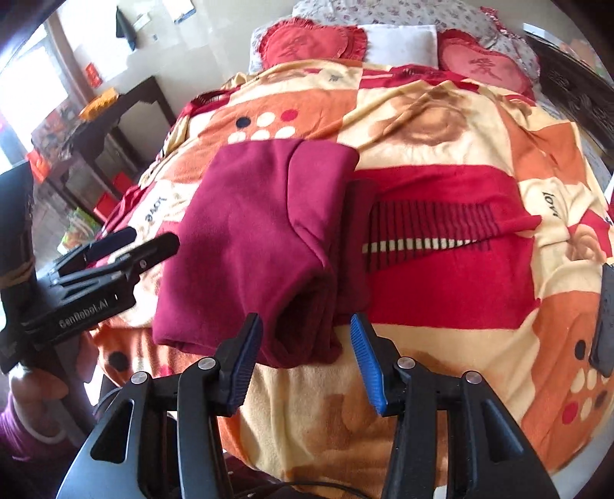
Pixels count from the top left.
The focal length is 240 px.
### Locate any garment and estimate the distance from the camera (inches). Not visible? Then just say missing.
(246, 245), 8 inches

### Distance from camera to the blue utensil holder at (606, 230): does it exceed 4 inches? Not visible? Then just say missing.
missing

